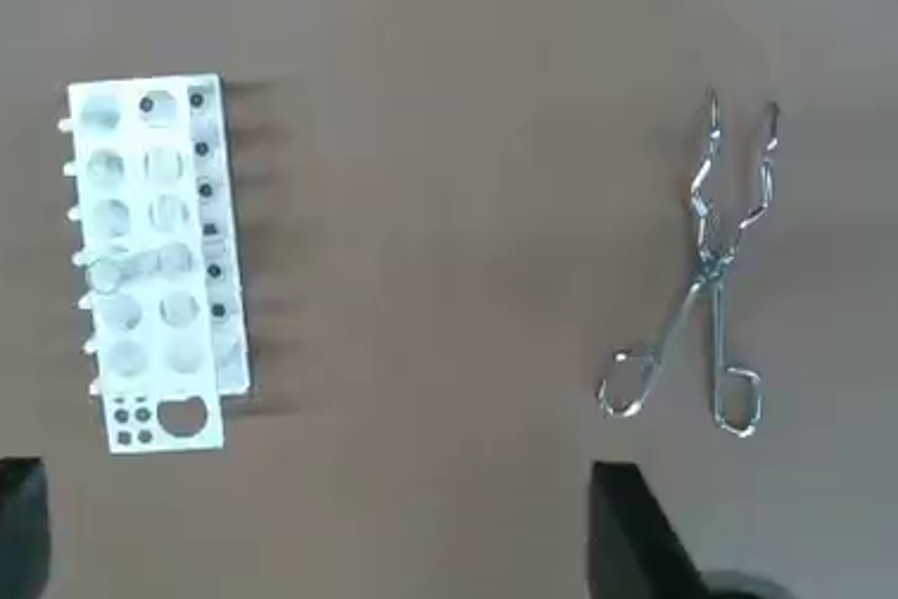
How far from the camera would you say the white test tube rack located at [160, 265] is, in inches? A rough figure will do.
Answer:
21
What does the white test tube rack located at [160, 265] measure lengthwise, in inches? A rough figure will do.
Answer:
9
